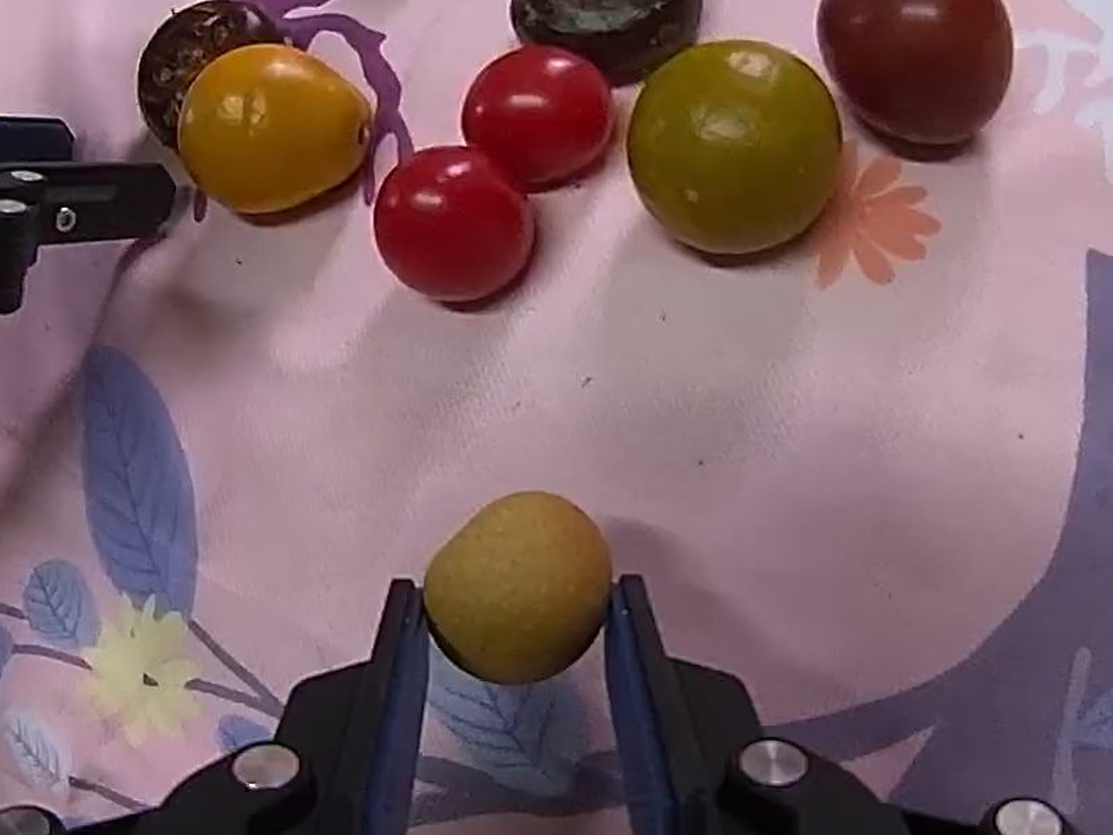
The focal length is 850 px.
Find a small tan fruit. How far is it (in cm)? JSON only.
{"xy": [518, 585], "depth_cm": 10.6}
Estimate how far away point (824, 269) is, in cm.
15.4
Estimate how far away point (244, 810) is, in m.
0.067
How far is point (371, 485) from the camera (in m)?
0.163
